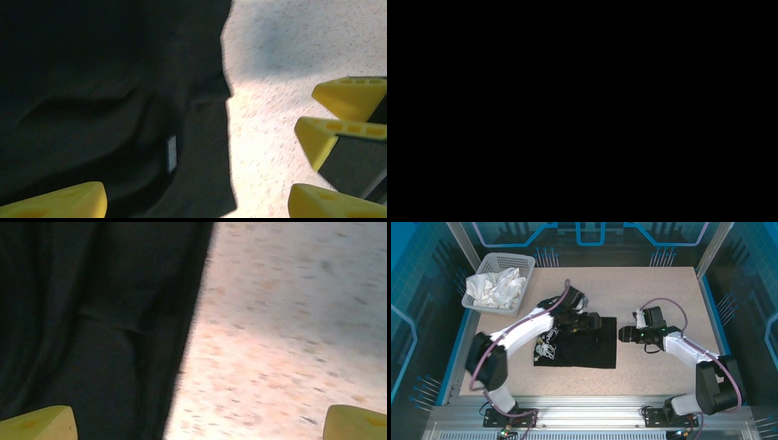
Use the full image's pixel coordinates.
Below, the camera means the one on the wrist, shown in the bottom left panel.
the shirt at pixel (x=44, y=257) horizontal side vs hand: Left
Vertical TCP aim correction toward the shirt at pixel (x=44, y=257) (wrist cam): Up
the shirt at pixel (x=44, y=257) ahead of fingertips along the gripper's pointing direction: 4.0 in
